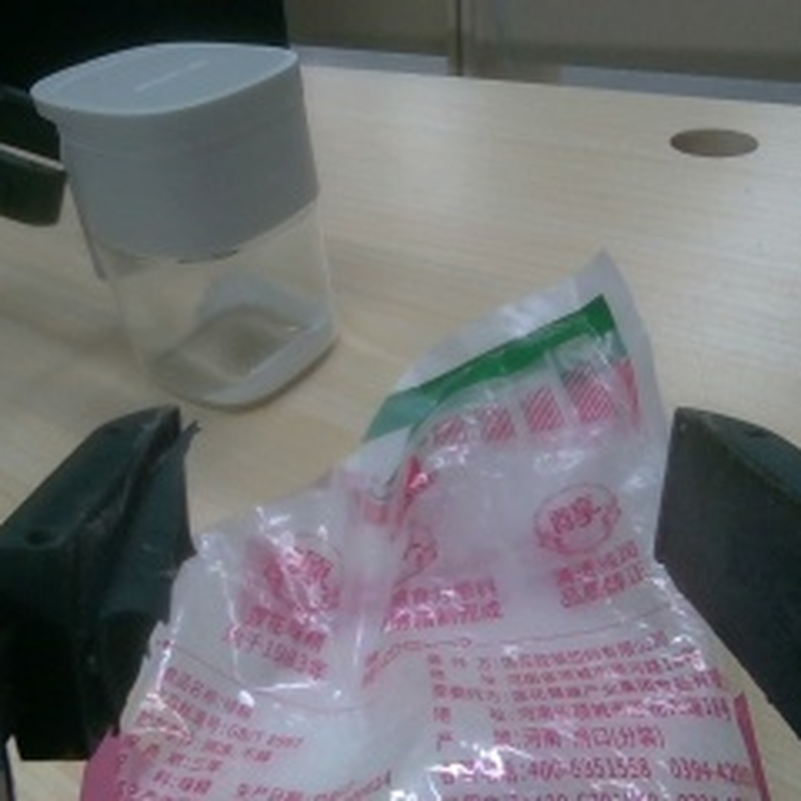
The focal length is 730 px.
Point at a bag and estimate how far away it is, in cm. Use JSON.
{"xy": [485, 552], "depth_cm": 17.3}
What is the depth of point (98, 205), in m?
0.246
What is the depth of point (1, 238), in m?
0.439
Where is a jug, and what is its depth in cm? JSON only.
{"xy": [201, 215], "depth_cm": 23.4}
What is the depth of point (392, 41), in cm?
173.0
